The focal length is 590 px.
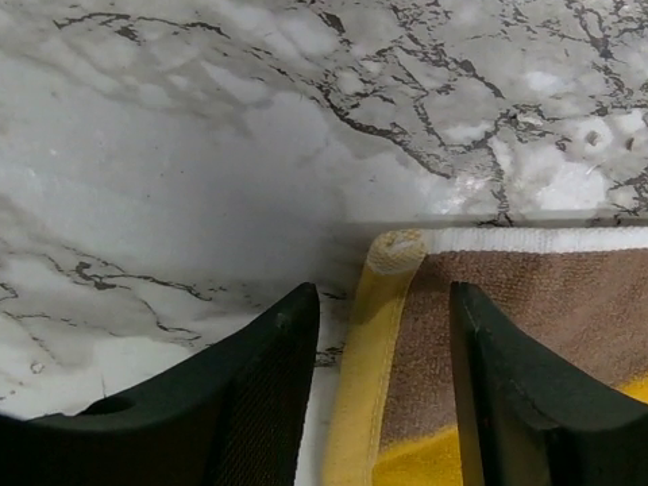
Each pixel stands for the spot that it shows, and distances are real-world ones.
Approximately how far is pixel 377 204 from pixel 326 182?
1.4 cm

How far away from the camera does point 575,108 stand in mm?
136

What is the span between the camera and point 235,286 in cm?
15.1

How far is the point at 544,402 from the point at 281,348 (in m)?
0.049

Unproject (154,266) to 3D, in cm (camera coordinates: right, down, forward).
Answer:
(-3.9, 0.5, 14.5)

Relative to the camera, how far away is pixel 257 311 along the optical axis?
0.507 ft

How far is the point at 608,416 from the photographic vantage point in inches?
2.54

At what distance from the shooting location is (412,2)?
0.121 m

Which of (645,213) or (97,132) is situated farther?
(645,213)

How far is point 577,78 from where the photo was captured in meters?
0.132

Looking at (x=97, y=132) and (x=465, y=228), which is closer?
(x=97, y=132)

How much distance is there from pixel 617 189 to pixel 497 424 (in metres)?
0.101

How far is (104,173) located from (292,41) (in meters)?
0.049

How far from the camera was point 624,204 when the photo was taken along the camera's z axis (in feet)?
0.495

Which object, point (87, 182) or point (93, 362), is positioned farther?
point (93, 362)

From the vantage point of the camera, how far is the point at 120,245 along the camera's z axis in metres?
0.142

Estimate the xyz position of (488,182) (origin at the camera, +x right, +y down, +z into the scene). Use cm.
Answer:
(4.1, -1.5, 14.3)

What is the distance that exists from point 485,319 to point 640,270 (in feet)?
0.265

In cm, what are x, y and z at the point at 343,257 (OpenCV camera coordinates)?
(0.5, 0.4, 14.9)

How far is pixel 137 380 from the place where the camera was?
16.1 centimetres

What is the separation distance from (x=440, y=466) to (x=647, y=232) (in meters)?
0.098
